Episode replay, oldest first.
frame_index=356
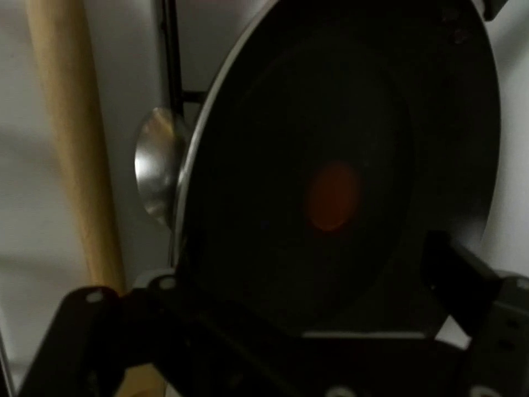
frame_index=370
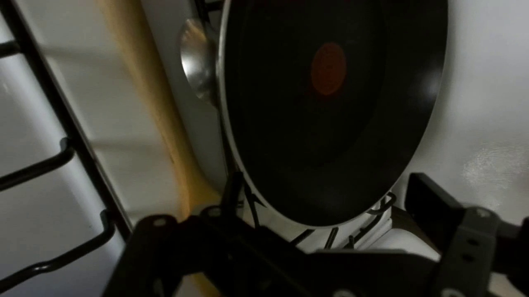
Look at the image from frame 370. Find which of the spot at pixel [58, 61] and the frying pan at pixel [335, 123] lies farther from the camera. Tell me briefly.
The frying pan at pixel [335, 123] is the more distant one.
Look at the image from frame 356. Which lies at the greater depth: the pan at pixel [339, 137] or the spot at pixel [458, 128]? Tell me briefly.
The spot at pixel [458, 128] lies farther out.
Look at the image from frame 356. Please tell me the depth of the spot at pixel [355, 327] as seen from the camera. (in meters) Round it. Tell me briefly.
0.31 metres, roughly.
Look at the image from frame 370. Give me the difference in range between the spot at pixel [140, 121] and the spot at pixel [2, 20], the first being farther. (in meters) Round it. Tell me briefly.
0.05 metres more distance.
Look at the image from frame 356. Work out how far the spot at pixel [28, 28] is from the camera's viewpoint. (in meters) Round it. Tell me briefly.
0.17 metres, roughly.
